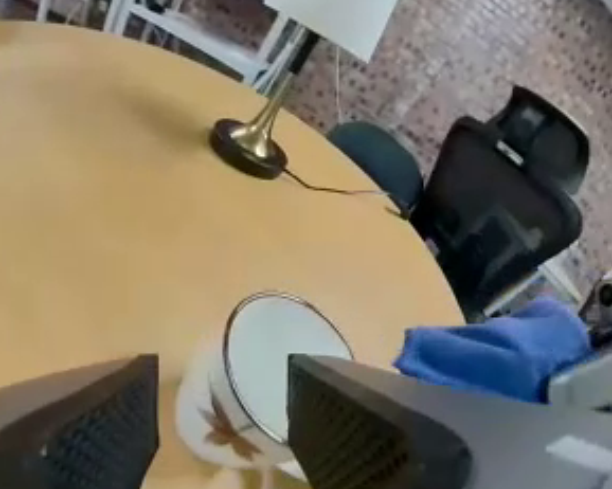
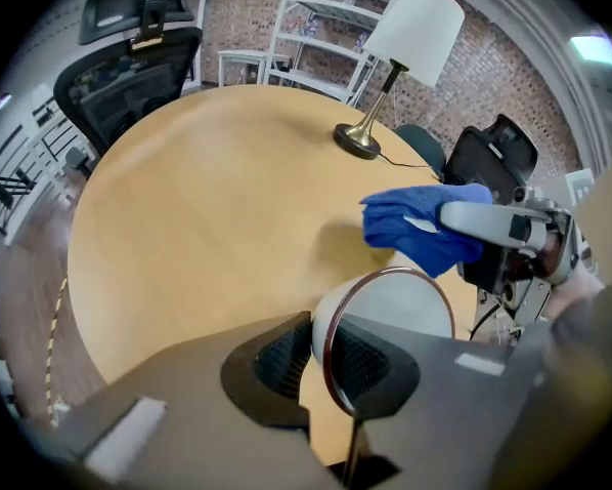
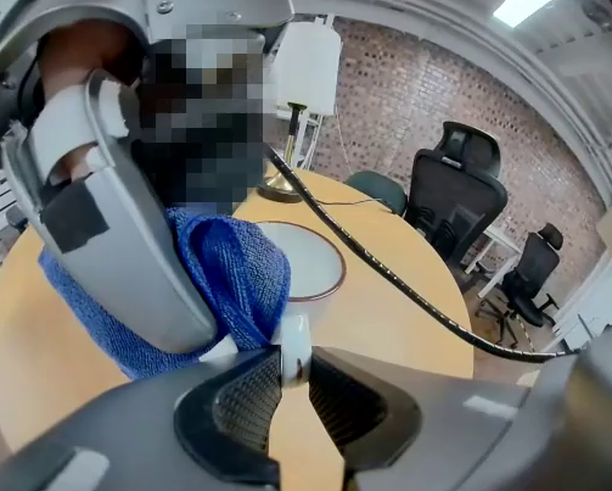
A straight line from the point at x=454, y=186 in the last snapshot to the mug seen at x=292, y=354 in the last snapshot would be 97 centimetres long.
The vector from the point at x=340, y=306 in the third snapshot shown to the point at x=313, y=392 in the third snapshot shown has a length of 15 centimetres.
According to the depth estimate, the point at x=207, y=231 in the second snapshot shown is 17 centimetres from the camera.
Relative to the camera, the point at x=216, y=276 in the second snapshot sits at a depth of 15 centimetres.
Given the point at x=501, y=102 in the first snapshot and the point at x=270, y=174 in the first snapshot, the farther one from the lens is the point at x=501, y=102 in the first snapshot.
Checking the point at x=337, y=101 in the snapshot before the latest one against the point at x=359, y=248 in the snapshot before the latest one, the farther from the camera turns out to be the point at x=337, y=101 in the snapshot before the latest one.
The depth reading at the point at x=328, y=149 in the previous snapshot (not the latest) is 30 centimetres.
